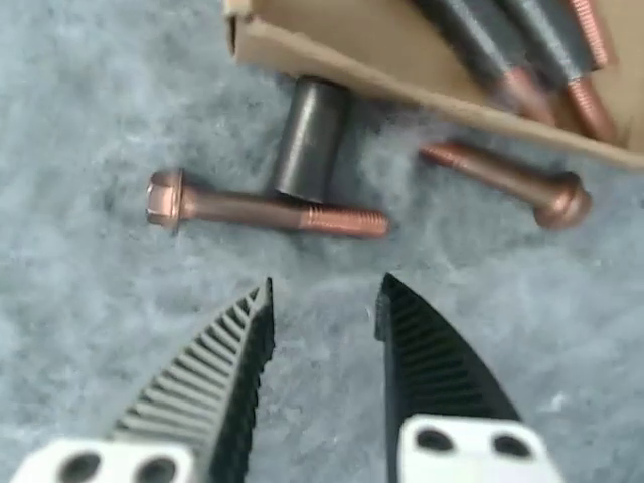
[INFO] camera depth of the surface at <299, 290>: 14.6 cm.
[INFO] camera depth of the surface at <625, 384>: 15.9 cm.
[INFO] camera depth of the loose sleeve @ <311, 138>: 12.9 cm.
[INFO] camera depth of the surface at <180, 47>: 13.3 cm.
